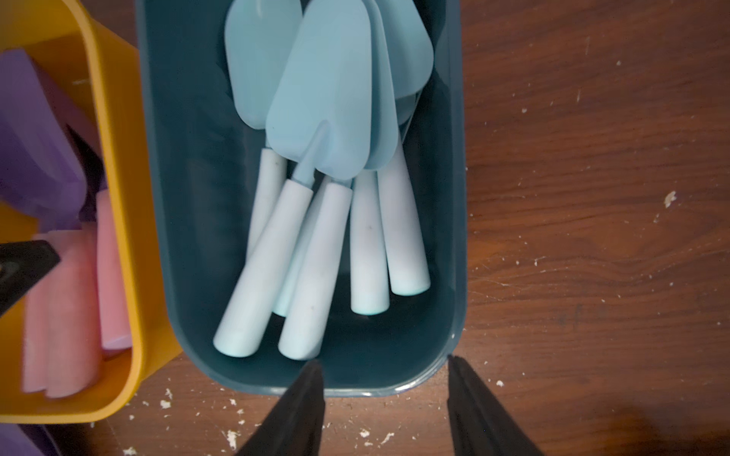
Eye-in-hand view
Prompt: How big is the gap between the gripper tips and the light blue shovels at 335,98?
Response: About 13.4 cm

Prompt: Give the lateral move that would center the gripper on the teal box at 165,197.
Response: Left by 11.6 cm

Prompt: Give the along-axis distance from the fingertip plane to the teal box at 165,197.
Response: About 6.8 cm

